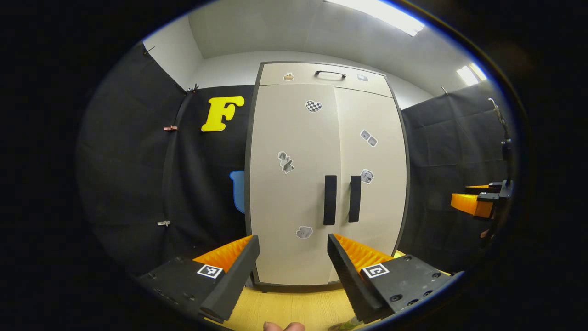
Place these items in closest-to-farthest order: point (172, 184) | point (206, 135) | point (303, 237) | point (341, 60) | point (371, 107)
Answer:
point (303, 237) → point (371, 107) → point (172, 184) → point (206, 135) → point (341, 60)

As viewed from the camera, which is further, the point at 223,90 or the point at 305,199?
the point at 223,90

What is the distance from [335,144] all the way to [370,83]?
0.414 m

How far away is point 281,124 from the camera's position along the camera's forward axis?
395mm

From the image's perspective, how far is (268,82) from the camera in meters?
0.479

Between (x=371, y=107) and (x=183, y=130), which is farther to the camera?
(x=183, y=130)

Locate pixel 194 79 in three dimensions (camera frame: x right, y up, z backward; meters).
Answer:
(-0.955, 0.962, -0.915)

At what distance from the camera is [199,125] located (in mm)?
870

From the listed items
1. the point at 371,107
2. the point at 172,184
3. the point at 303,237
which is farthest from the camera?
the point at 172,184

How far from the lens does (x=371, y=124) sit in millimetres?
415

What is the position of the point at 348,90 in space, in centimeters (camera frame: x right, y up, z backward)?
(20.1, 32.2, -44.1)

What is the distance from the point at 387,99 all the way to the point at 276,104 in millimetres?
433

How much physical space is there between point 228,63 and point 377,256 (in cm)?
184.2

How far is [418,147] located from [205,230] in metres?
1.804

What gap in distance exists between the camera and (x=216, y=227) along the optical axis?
0.783 metres

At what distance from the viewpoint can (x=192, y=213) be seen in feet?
2.438

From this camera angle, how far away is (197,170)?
81.3 centimetres

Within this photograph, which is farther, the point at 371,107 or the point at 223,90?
the point at 223,90

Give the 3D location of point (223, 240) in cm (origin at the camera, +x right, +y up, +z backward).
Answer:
(-46.2, -54.2, -78.2)

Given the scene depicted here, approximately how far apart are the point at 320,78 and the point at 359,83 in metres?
0.167

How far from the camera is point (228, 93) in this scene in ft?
3.286

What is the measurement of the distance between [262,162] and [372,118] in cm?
39.5

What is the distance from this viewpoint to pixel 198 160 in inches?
32.69
